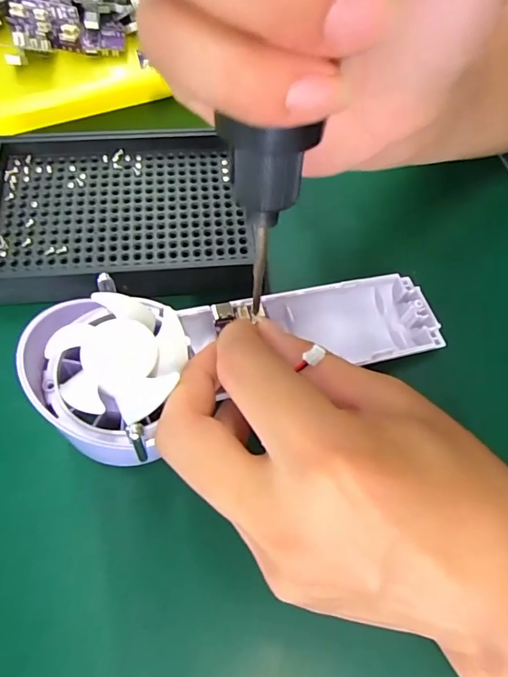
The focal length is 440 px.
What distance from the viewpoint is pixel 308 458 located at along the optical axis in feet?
0.372

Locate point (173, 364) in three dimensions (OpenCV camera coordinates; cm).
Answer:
(-3.1, 1.0, 16.9)

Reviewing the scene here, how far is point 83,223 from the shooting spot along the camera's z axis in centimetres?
22.7

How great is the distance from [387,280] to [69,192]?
0.171 meters

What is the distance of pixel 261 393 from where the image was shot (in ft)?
0.420

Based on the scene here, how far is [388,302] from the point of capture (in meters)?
0.223

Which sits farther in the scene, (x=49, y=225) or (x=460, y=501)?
(x=49, y=225)

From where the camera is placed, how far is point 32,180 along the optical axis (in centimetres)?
23.6

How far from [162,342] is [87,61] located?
0.764ft

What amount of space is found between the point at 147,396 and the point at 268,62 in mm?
109

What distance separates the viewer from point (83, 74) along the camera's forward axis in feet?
0.955

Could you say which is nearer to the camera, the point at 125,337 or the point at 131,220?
the point at 125,337

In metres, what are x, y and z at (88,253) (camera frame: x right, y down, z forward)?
(-0.082, -0.042, 0.220)

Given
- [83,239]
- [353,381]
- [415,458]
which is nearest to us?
[415,458]

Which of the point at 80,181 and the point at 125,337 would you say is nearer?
the point at 125,337

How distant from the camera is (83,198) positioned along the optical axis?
23.3 centimetres

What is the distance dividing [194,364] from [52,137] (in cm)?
16.2

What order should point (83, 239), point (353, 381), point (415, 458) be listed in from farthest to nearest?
point (83, 239)
point (353, 381)
point (415, 458)

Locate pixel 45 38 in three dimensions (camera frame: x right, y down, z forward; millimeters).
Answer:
(-135, -194, 287)

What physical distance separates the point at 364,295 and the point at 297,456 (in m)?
0.125

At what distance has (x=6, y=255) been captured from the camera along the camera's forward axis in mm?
217

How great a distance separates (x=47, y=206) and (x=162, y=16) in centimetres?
16.6

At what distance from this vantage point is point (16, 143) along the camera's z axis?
0.776 feet
